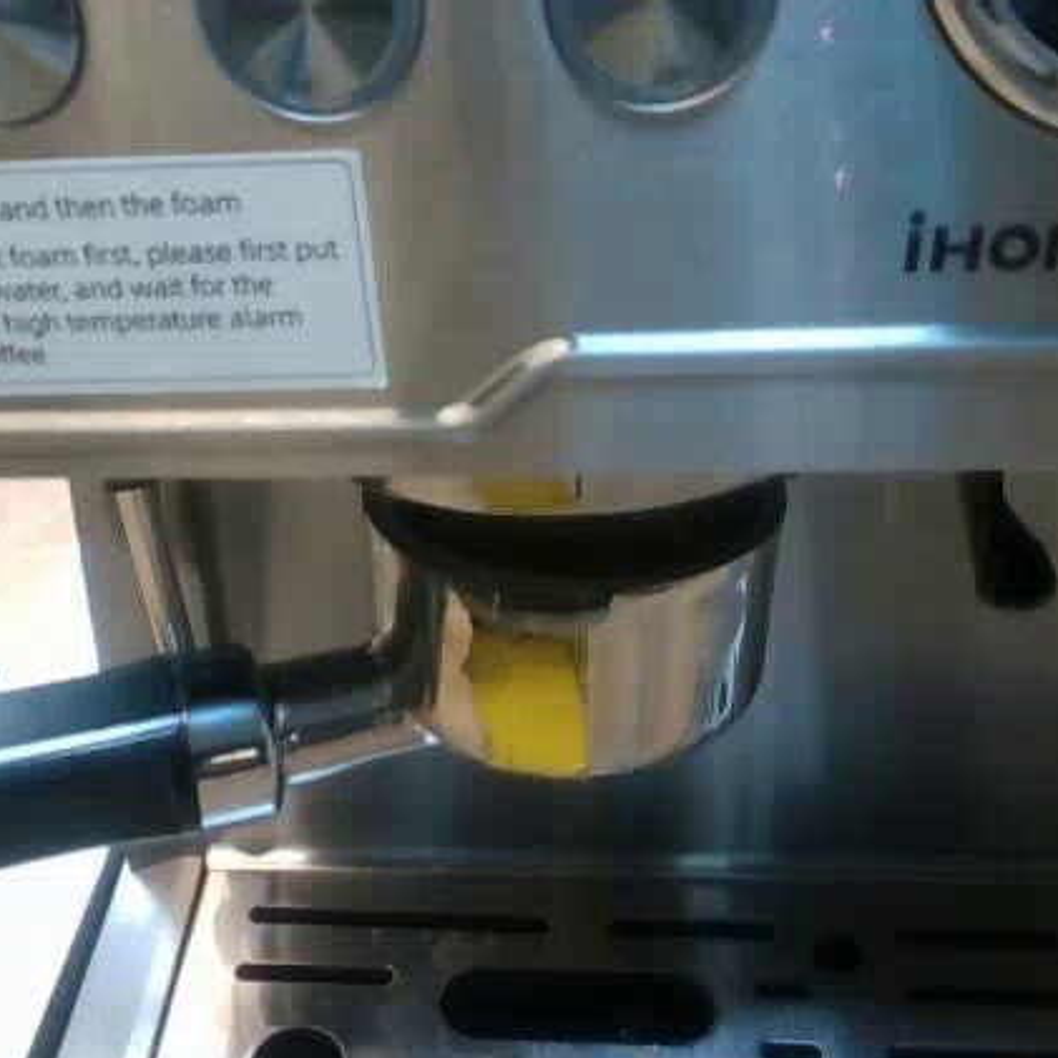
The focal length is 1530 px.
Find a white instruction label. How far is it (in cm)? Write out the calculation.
Position in the image: (31, 272)
Edges: (15, 162), (21, 401)
Size in pixels = √((21 − 15)² + (401 − 162)²) = 239 px
Actual size ≈ 2.5 cm
Distance from the camera = focal length × actual size / size in pixels = 1530 × 2.5 / 239 = 16.0 cm
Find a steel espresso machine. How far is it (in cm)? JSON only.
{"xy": [835, 378], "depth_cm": 15.2}
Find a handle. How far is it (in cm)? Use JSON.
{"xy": [6, 767], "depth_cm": 20.5}
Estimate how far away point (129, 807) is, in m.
0.21
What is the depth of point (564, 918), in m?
0.34
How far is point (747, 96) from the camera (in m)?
0.14
